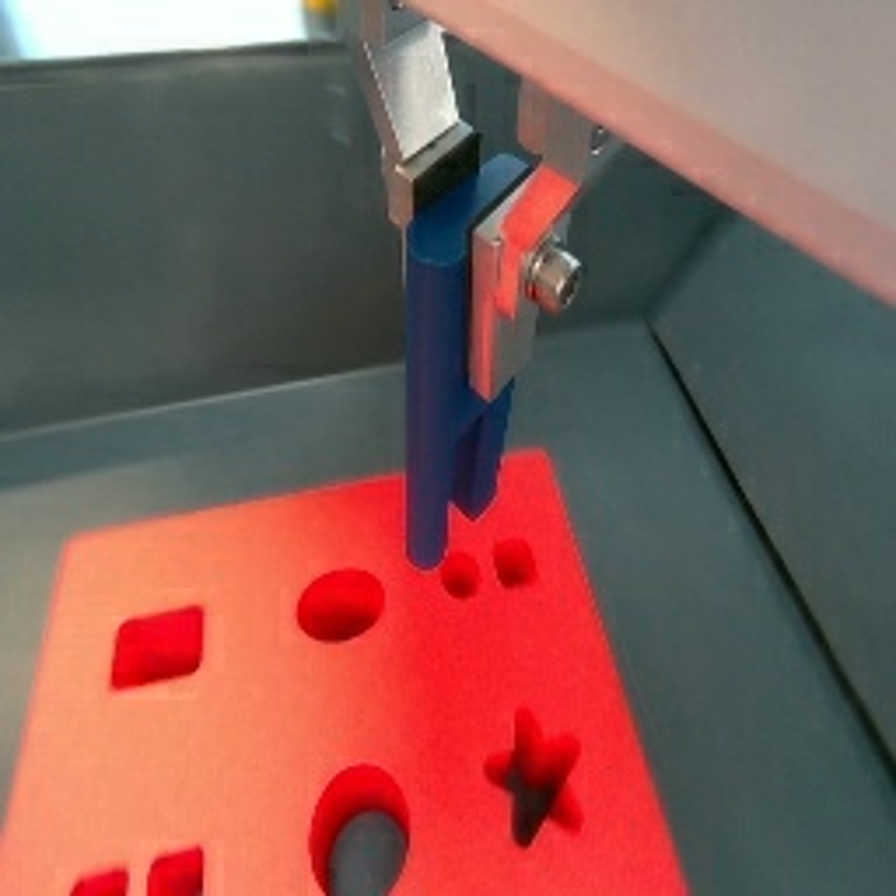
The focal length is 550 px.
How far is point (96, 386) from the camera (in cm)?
33.7
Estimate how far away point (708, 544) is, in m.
0.315
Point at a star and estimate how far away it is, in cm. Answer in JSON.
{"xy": [537, 771], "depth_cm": 22.8}
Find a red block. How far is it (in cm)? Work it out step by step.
Position in the image: (218, 691)
Endpoints: (40, 673), (614, 673)
Apparent size = 614 − 40 = 574 px
Physical size ≈ 23.1 cm
Distance = focal length × physical size ÷ apparent size = 550 × 23.1 ÷ 574 = 22.1 cm
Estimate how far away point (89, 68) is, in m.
0.266
